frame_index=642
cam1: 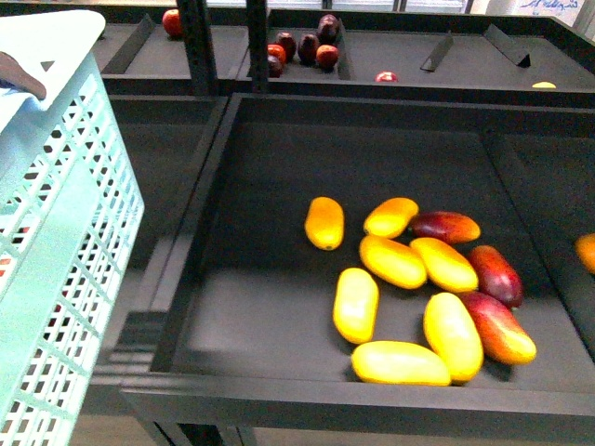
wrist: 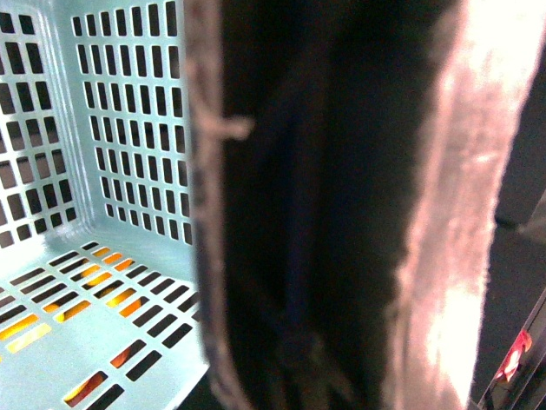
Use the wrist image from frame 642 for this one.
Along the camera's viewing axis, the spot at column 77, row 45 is 0.272 metres out.
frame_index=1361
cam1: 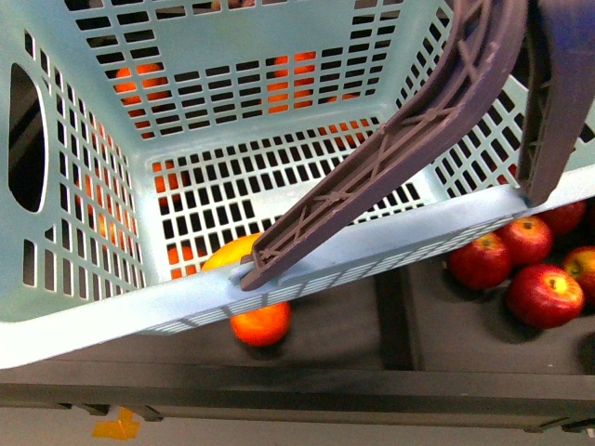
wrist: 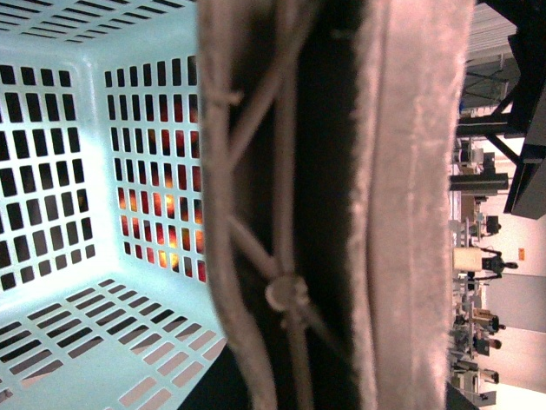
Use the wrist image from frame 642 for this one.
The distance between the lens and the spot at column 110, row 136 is 0.302 metres.
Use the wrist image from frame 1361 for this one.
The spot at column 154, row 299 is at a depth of 0.304 metres.
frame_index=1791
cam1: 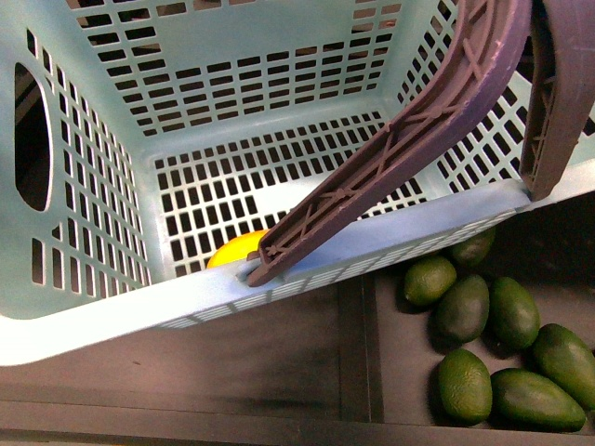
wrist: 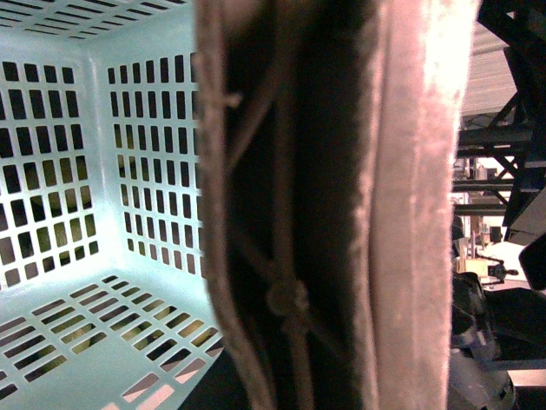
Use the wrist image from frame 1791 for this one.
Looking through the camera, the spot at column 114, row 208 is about 0.334 metres away.
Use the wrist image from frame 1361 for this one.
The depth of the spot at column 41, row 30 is 0.234 metres.
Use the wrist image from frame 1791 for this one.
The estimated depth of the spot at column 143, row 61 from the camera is 0.271 metres.
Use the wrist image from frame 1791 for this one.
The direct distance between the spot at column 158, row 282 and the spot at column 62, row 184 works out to 0.119 metres.
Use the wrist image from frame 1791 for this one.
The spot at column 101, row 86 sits 0.297 metres from the camera.
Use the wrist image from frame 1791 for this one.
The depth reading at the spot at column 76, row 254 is 0.318 metres.
